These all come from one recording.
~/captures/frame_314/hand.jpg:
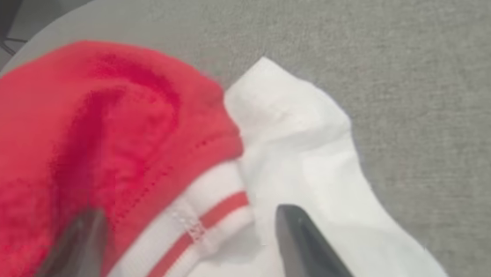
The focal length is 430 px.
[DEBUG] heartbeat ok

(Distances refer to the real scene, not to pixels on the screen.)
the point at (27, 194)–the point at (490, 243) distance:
11.1 cm
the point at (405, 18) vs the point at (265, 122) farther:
The point at (405, 18)
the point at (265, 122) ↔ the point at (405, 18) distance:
7.3 cm
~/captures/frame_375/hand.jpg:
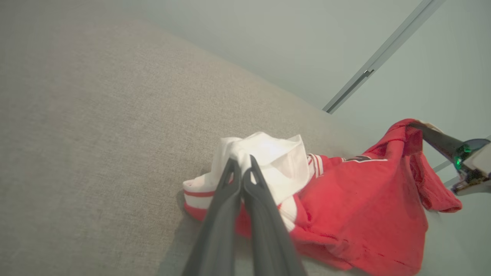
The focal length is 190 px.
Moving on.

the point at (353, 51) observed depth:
68.9 cm
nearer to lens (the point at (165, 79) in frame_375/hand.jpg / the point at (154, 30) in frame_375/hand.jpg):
The point at (165, 79) in frame_375/hand.jpg
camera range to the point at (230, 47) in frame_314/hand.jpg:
19.2 cm
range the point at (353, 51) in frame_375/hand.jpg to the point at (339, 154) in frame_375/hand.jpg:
55.5 cm
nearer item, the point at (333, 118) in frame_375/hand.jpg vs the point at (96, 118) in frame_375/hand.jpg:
The point at (96, 118) in frame_375/hand.jpg
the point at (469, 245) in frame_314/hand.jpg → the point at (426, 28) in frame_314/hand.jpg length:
8.5 cm
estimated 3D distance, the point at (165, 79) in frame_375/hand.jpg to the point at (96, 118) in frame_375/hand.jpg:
10.5 cm
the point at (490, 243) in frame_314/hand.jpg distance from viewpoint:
10.5 cm
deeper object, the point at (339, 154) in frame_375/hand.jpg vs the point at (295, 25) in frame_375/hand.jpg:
The point at (295, 25) in frame_375/hand.jpg
